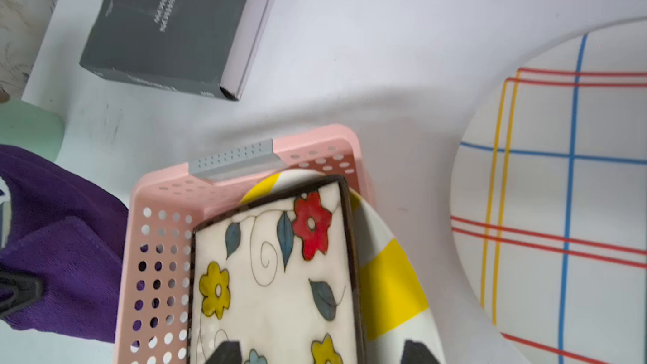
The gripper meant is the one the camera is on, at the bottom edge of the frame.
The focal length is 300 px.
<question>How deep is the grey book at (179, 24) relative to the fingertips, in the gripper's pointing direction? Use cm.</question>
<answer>about 35.5 centimeters</answer>
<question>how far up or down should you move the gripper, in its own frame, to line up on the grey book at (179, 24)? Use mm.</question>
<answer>85 millimeters up</answer>
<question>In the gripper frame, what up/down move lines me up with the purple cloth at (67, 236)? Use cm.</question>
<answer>5.0 centimeters down</answer>
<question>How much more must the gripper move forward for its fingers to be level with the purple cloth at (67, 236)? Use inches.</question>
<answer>about 5.1 inches</answer>
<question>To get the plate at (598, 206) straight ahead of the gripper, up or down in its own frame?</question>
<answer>down</answer>
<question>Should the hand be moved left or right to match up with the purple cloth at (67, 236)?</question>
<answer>left</answer>
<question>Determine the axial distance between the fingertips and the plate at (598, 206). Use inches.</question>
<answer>about 4.9 inches</answer>
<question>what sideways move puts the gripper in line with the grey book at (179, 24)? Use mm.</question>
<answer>174 millimeters left</answer>
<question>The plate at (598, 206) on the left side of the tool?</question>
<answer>no</answer>
